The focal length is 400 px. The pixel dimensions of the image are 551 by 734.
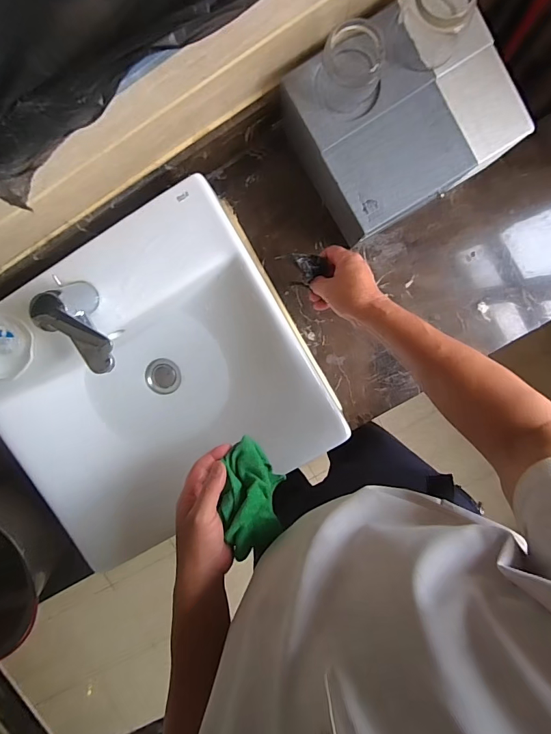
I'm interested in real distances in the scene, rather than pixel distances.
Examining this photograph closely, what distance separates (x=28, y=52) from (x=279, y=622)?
475 millimetres

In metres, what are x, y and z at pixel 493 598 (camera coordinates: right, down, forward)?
(0.133, 0.141, 0.243)

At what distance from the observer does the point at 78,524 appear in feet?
2.067

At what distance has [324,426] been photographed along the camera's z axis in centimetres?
57.0

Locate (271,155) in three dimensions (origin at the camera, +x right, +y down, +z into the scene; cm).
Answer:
(-0.6, -34.4, 64.8)

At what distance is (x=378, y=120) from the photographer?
51.4cm

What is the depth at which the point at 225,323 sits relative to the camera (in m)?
0.616

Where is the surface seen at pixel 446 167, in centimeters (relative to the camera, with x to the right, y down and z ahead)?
(22.2, -25.8, 51.7)

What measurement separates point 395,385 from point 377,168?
346 mm

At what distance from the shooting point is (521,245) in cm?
65.4

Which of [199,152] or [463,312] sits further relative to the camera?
[463,312]

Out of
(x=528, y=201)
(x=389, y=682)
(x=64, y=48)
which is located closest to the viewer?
(x=389, y=682)

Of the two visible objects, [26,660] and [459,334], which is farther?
[26,660]

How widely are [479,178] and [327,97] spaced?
0.290 m

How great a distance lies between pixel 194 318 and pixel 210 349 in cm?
5.5

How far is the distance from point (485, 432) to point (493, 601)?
0.211 m

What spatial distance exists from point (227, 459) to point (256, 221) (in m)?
0.398

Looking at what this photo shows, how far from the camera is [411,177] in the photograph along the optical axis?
52.2 cm

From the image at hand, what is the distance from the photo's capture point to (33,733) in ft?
6.143

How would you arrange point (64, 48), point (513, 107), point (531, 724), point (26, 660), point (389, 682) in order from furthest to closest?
point (26, 660)
point (513, 107)
point (64, 48)
point (389, 682)
point (531, 724)

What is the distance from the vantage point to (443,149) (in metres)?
0.508

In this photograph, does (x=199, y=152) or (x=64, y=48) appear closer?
(x=64, y=48)

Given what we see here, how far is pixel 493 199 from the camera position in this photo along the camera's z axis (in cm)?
64.2
